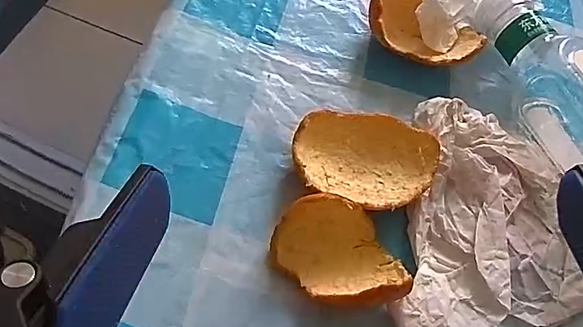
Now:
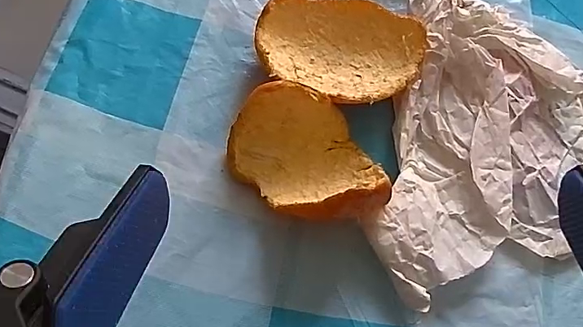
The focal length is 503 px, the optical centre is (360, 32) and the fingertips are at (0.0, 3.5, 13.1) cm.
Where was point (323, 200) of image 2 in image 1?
[358, 293]
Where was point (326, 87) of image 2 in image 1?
[354, 194]
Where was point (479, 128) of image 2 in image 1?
[481, 225]
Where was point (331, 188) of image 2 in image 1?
[362, 282]
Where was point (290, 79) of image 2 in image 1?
[324, 188]
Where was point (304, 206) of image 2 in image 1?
[340, 296]
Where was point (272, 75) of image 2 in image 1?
[308, 184]
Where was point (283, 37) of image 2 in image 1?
[316, 148]
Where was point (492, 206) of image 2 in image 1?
[494, 290]
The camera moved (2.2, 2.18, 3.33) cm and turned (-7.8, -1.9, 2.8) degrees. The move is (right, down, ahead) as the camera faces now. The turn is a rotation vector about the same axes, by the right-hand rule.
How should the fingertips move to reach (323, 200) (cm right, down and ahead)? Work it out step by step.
Same point in image 1: (358, 293)
Lens distortion: noticeable, but triangulation still works here
Without the rotation = (358, 293) rotated by (7.8, 1.9, -2.8) degrees = (385, 211)
Parallax in x = 385 − 323 = 62 px
Pixels from centre = 385 − 360 = 25 px
Depth = (focal length × move right − pixels from centre × move ahead) / parallax = (503 × 2.2 − 25 × 3.33) / 62 = (1106.6 − 83.25) / 62 = 1023.35 / 62 = 16.5 cm
Right of the camera ≈ -1.3 cm
Down from the camera ≈ 5.8 cm
From the fingertips = (right, down, depth) − fingertips = (-1.3, 5.8, 16.5) − (0.0, 3.5, 13.1) = (-1.3, 2.3, 3.4) cm
Between the fingers? no
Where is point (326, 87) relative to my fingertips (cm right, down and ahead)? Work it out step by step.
Same point in image 1: (354, 194)
Lens distortion: small
Without the rotation = (354, 194) rotated by (7.8, 1.9, -2.8) degrees = (377, 121)
Parallax in x = 377 − 326 = 51 px
Pixels from centre = 377 − 360 = 17 px
Depth = (focal length × move right − pixels from centre × move ahead) / parallax = (503 × 2.2 − 17 × 3.33) / 51 = (1106.6 − 56.61) / 51 = 1049.99 / 51 = 20.6 cm
Right of the camera = (x − centre x) × depth / focal length = (326 − 360) × 20.6 / 503 = -1.4 cm
Down from the camera = (y − centre y) × depth / focal length = (87 − 32) × 20.6 / 503 = 2.3 cm
From the fingertips = (right, down, depth) − fingertips = (-1.4, 2.3, 20.6) − (0.0, 3.5, 13.1) = (-1.4, -1.2, 7.5) cm
Between the fingers? no
